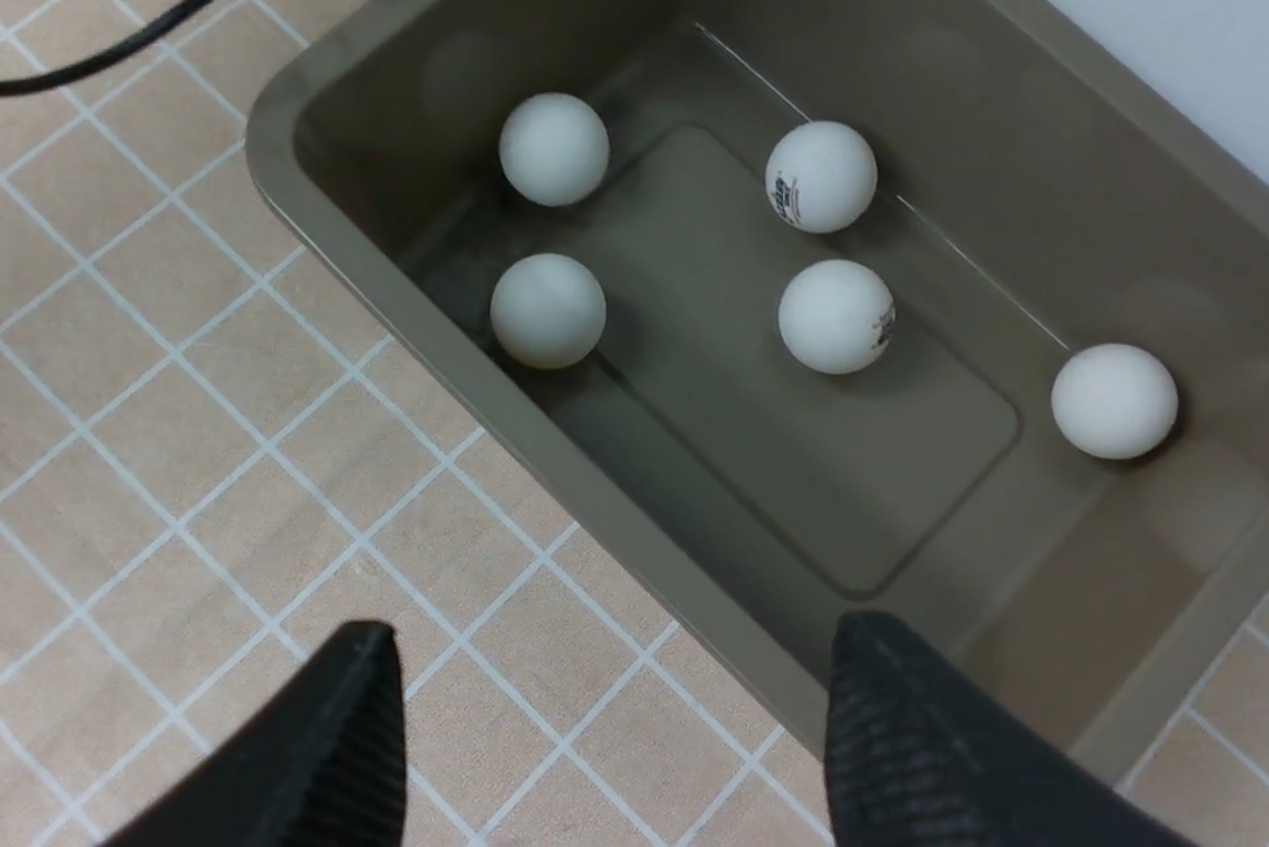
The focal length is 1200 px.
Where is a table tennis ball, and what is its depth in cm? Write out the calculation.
Position in the image: (551, 131)
Opposite edges: (553, 94), (553, 206)
Apparent size = 206 − 94 = 112 px
True size ≈ 4.0 cm
Distance from the camera = focal length × true size ÷ apparent size = 1200 × 4.0 ÷ 112 = 42.9 cm
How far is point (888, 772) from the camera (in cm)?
10.0
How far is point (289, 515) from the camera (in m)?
0.407
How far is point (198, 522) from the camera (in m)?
0.404
